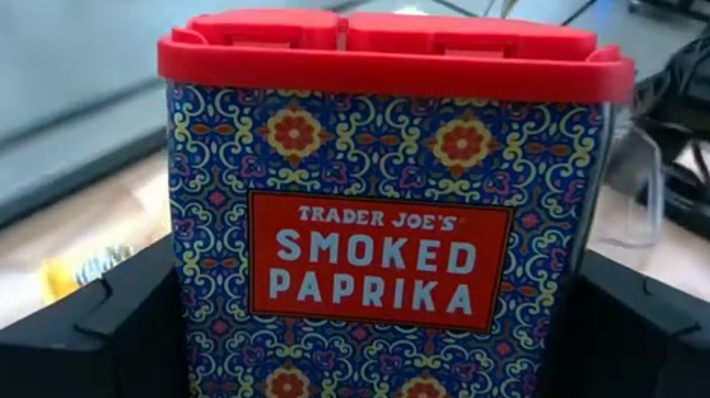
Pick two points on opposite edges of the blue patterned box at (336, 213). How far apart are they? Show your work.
Real span ≈ 5.7 cm
Opposite edges: (173, 213), (591, 213)
Apparent span = 591 − 173 = 418 px
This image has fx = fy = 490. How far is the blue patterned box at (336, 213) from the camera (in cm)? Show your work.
Distance = focal length × real span / apparent span = 490 × 5.7 / 418 = 6.7 cm
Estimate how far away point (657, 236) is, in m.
0.502
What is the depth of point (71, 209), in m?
0.427
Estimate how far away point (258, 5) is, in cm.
268.4
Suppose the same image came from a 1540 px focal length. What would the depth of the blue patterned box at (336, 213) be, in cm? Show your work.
Distance = focal length × real span / apparent span = 1540 × 5.7 / 418 = 21.0 cm
